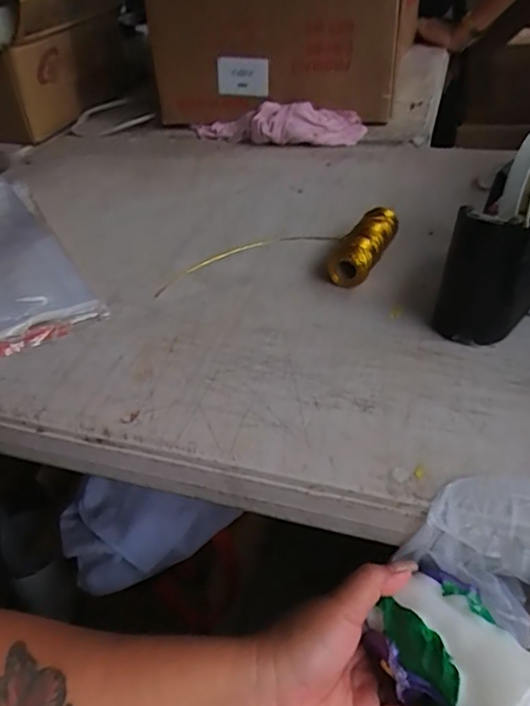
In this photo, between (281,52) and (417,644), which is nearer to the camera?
(417,644)

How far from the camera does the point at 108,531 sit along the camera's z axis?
0.70 meters

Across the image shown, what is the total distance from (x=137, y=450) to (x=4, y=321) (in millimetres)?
189

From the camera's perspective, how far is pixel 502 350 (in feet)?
1.47

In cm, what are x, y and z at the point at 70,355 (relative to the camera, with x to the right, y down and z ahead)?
(-16.5, 0.2, 47.6)

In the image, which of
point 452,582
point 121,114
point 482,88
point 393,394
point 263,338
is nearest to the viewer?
point 452,582

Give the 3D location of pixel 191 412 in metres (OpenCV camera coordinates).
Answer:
(-0.054, 0.044, 0.415)

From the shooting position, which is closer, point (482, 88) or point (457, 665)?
point (457, 665)

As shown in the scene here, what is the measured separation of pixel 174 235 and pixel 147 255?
0.152ft

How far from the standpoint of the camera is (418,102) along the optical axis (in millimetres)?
924

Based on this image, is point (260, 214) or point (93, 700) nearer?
point (93, 700)

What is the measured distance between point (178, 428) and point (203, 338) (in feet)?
0.33

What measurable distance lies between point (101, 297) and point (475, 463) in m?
0.36

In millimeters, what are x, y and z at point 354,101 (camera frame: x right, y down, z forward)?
(130, -366, 826)

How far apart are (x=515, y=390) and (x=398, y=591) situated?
0.17 m

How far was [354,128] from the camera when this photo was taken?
82.8 centimetres

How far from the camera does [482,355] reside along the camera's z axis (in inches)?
17.40

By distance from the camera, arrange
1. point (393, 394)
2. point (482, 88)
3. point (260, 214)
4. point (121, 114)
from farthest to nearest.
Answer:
1. point (482, 88)
2. point (121, 114)
3. point (260, 214)
4. point (393, 394)

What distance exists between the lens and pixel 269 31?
776 mm

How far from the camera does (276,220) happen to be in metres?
0.65

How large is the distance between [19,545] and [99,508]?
23.2cm

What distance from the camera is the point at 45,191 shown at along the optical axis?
0.78 metres

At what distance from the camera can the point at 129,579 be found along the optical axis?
0.72m
